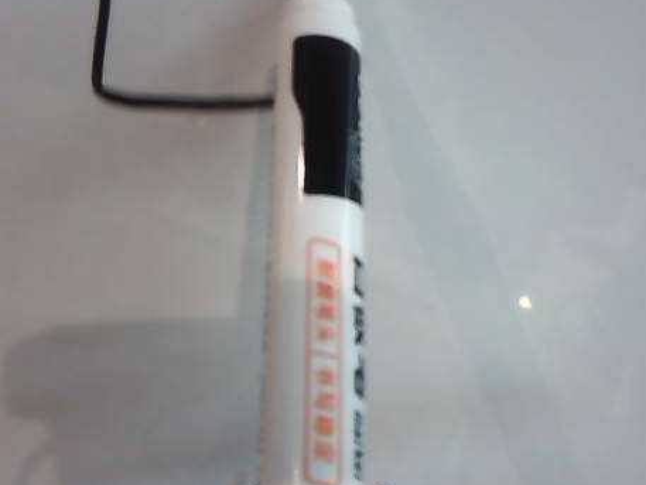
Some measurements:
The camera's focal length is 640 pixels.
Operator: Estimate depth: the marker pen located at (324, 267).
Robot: It's 9.4 cm away.
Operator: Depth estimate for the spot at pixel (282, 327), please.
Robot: 9.2 cm.
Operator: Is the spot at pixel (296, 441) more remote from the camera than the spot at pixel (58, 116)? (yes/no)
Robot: No.
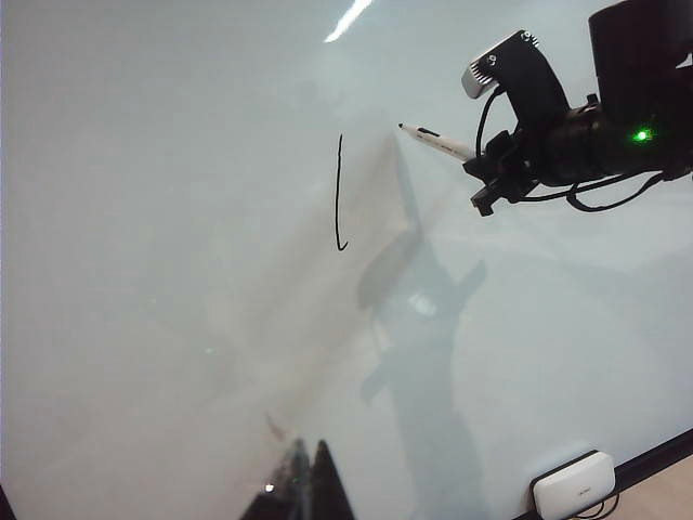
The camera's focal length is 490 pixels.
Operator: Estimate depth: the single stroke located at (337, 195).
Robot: It's 56.4 cm away.
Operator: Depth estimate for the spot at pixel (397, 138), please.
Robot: 57.6 cm.
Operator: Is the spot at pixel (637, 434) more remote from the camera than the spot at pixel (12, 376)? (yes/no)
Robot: Yes.
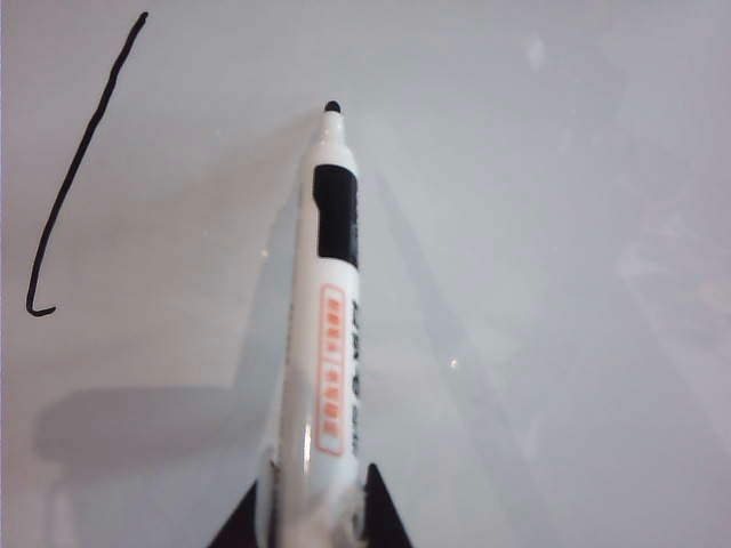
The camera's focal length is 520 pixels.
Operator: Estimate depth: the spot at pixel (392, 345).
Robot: It's 19.2 cm away.
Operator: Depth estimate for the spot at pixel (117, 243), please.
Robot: 19.8 cm.
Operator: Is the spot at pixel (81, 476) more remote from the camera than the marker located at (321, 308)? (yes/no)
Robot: Yes.
